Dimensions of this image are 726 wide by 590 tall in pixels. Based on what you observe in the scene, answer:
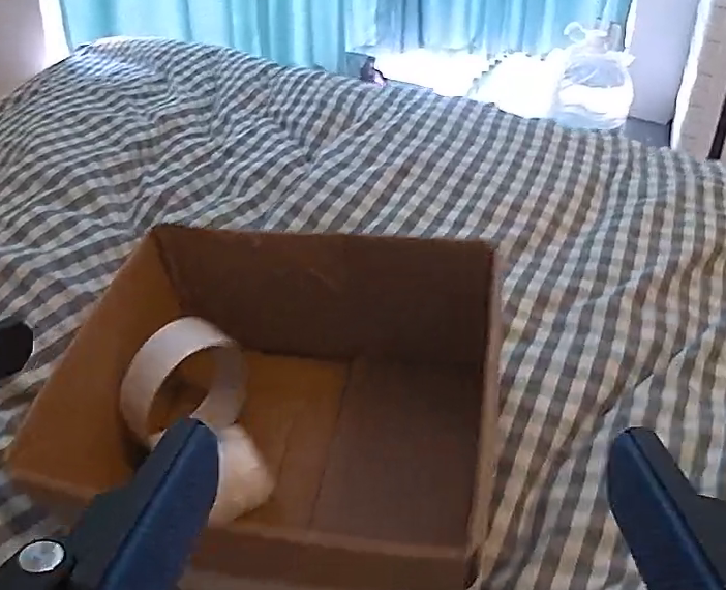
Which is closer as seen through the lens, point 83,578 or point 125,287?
point 83,578

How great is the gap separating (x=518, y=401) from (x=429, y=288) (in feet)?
0.31

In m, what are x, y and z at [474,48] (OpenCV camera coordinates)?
(0.427, -0.967, 2.346)

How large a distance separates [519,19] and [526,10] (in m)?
0.04

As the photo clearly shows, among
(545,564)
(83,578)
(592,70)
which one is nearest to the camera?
(83,578)

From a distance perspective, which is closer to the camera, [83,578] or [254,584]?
[83,578]

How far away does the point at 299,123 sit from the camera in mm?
664

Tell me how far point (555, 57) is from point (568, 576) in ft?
5.27

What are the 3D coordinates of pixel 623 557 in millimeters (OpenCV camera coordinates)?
(137, 143, 302)

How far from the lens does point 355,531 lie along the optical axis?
0.34 m

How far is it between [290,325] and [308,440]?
7.7cm

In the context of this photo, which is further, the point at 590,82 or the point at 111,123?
the point at 590,82

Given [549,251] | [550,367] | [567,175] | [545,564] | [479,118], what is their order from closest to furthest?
1. [545,564]
2. [550,367]
3. [549,251]
4. [567,175]
5. [479,118]

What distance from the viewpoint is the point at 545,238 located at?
51.0 centimetres

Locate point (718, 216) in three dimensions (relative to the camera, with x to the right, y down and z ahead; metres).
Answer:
(0.301, -0.064, 0.480)

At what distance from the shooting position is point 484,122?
63.4 cm

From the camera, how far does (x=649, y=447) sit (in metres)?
0.10

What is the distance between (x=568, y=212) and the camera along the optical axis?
0.53 metres

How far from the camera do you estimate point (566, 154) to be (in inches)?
23.23

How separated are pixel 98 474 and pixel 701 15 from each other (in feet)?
6.47

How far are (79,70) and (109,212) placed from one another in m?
0.42

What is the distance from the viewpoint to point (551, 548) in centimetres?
31.2

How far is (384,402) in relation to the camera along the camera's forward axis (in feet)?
1.31
